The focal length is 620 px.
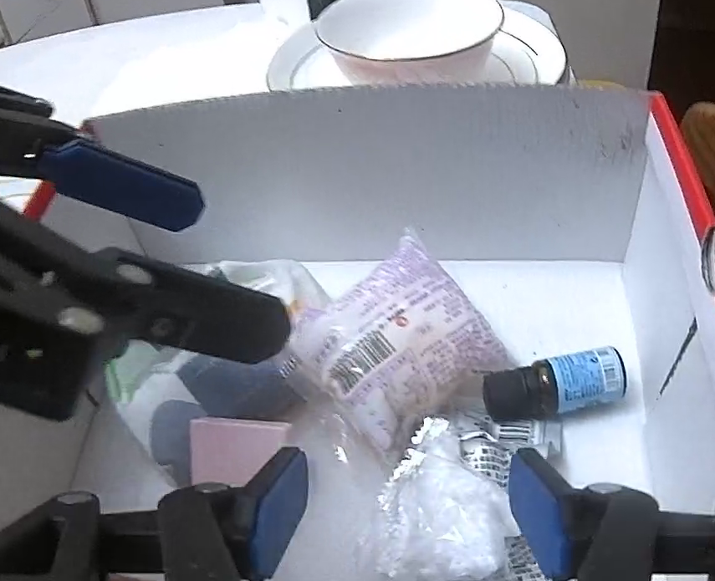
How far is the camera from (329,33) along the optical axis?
0.370 meters

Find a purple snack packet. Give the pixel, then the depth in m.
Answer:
[399,338], 0.242 m

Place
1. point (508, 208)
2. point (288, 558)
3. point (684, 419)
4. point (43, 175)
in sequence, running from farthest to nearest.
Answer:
point (508, 208)
point (288, 558)
point (684, 419)
point (43, 175)

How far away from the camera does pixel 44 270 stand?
10.6cm

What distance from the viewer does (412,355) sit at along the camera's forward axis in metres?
0.241

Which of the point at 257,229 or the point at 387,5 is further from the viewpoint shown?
the point at 387,5

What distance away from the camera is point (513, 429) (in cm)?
25.2

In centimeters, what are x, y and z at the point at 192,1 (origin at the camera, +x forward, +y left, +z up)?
(129.1, 38.7, 66.2)

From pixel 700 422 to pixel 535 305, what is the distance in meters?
0.132

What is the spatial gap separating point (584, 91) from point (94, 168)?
19.8cm

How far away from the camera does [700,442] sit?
0.602 feet

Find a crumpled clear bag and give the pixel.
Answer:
[441,513]

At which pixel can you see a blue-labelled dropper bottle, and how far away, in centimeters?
(557, 382), 25.1 centimeters

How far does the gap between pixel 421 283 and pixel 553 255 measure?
0.102 m

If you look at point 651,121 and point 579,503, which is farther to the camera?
point 651,121

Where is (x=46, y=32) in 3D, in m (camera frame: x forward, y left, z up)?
(1.162, 0.689, 0.566)

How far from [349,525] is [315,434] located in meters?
0.048

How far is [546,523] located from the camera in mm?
102

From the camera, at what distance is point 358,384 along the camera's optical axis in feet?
0.777

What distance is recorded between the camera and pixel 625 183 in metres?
0.279
